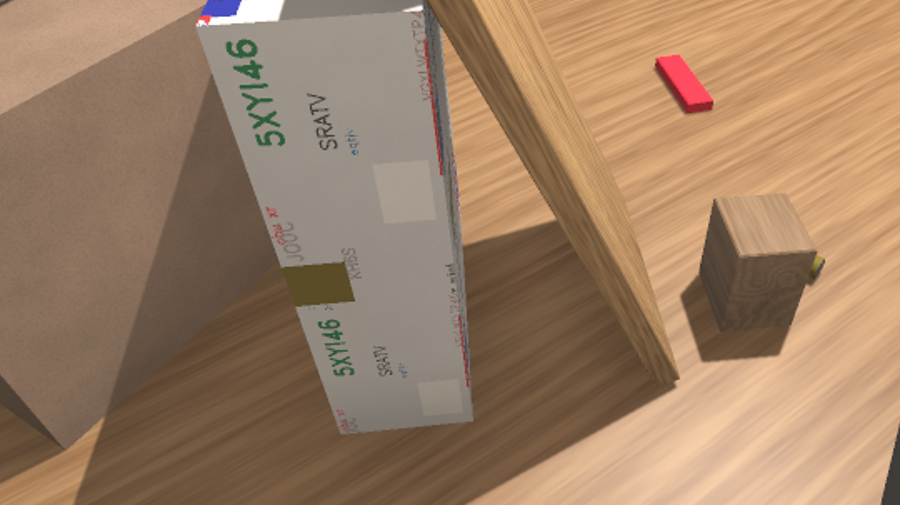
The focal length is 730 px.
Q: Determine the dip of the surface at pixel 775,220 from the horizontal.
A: 0 degrees.
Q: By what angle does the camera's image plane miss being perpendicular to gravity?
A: 45 degrees.
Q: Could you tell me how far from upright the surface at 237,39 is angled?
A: 0 degrees.
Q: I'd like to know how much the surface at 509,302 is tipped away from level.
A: 0 degrees.
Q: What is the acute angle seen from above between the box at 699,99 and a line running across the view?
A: 82 degrees.
